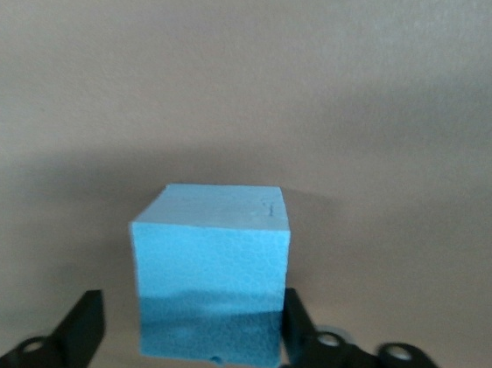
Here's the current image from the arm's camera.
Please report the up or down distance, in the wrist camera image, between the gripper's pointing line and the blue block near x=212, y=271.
up 1.1 inches

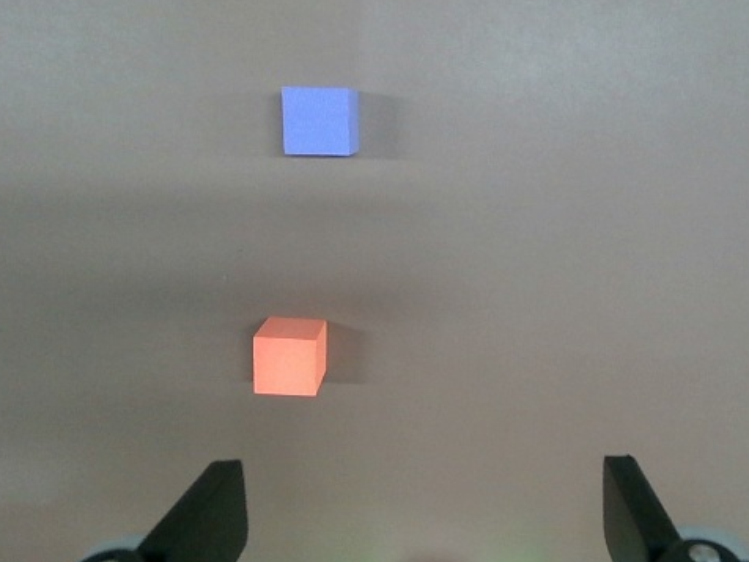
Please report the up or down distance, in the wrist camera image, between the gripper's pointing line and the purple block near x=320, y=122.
up 5.0 inches

